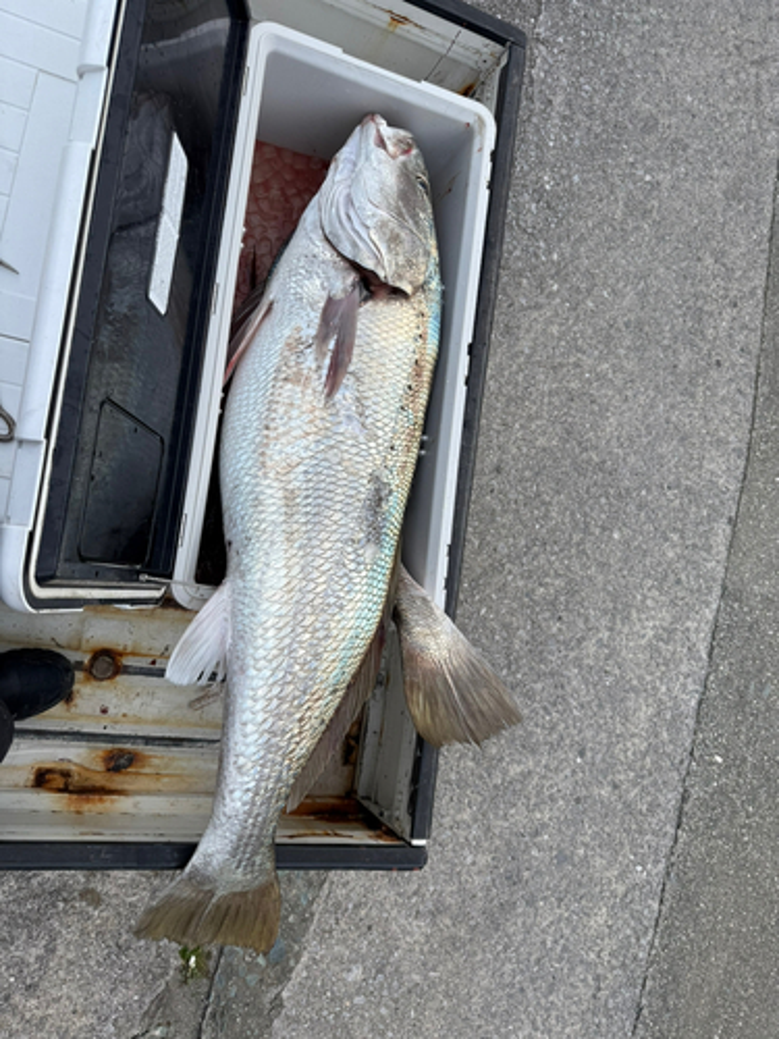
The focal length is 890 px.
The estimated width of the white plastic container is 1.2 ft.
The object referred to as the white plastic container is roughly 2.5 ft long.
